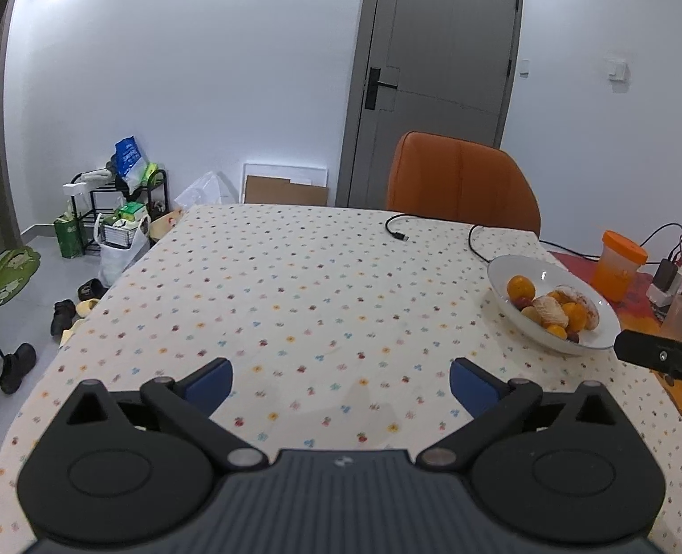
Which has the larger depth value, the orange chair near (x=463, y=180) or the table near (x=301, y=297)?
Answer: the orange chair
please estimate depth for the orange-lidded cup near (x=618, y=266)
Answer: 0.432 m
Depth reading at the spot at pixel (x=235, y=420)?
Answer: 0.217 m
